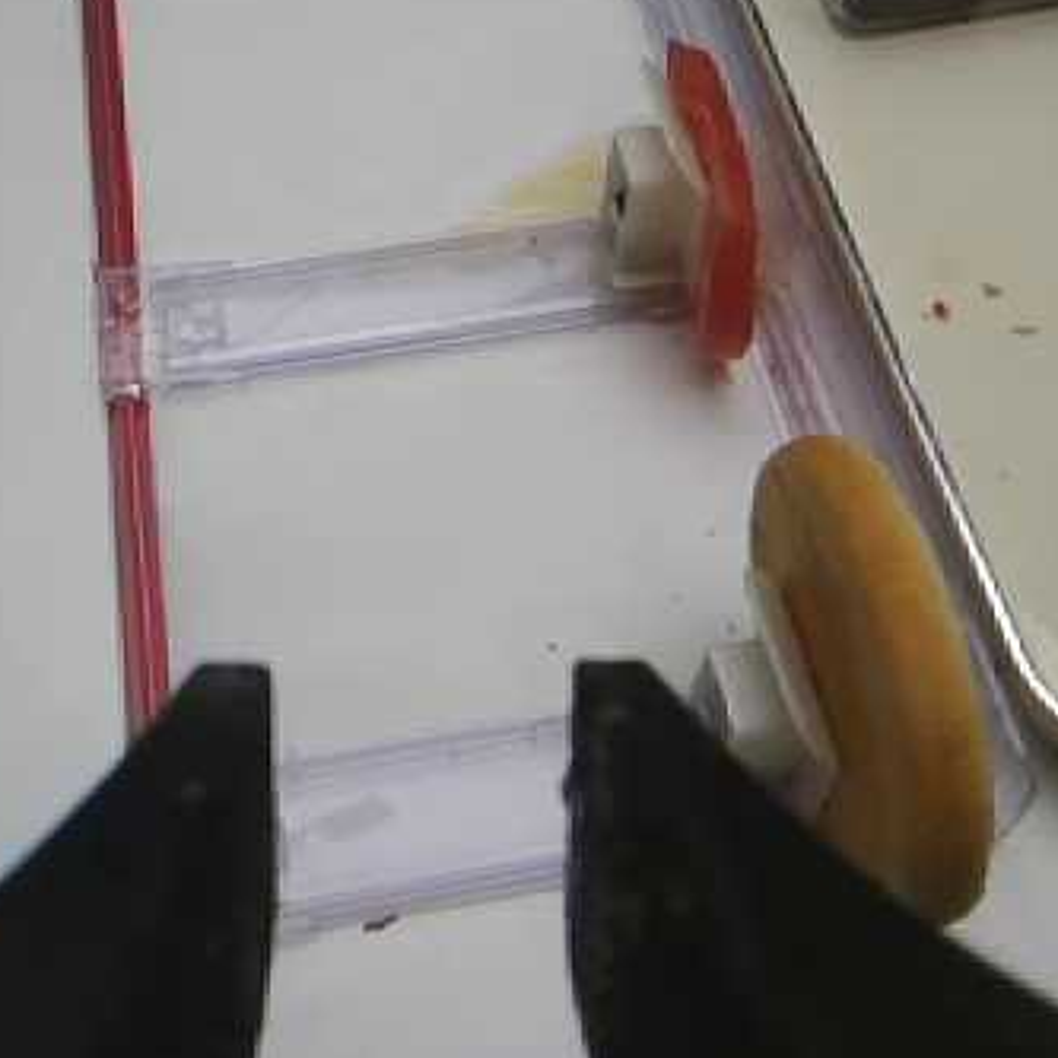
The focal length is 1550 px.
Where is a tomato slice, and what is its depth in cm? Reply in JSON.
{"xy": [713, 249], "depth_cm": 35.7}
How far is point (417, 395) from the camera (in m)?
0.40
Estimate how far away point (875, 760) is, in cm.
27.0
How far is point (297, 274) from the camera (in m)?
0.42
